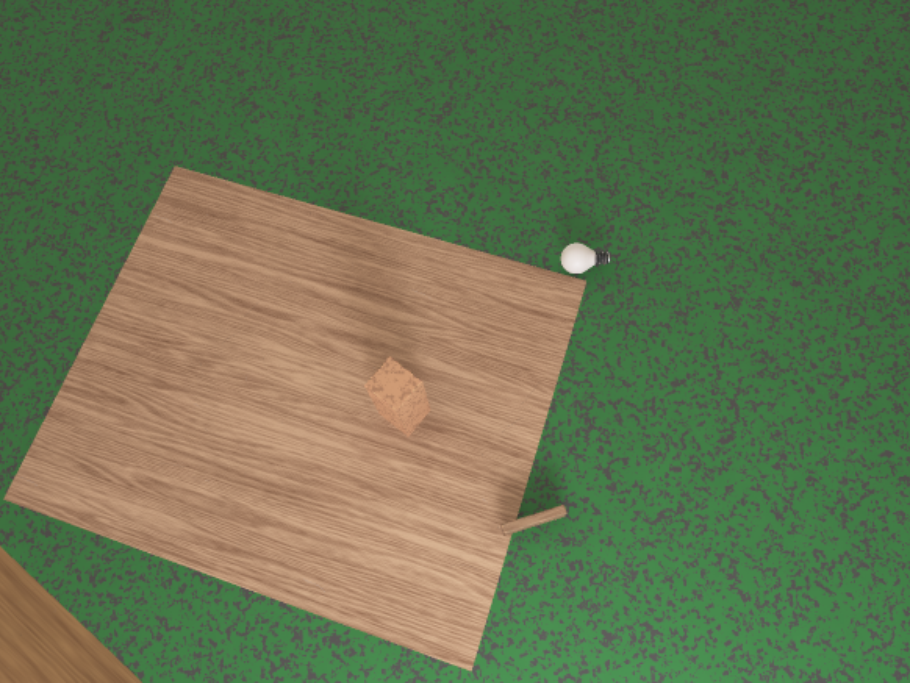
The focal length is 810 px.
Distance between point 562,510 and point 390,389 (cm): 19.0 cm
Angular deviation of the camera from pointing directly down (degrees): 19°
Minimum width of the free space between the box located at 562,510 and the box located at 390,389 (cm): 12.1 cm
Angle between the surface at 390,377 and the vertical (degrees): 90°
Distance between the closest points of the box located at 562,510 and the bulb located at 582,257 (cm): 23.2 cm
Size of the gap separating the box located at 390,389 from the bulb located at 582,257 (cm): 19.6 cm
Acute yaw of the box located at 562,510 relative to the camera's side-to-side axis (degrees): 17°
